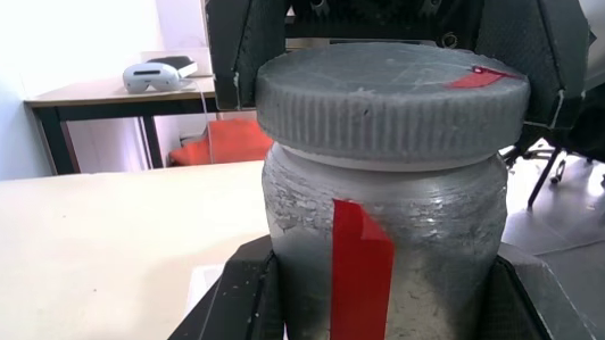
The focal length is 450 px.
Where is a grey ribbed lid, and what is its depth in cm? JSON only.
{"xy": [381, 101], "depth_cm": 6.0}
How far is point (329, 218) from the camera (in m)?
0.069
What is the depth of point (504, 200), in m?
0.076
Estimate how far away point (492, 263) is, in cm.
8.1
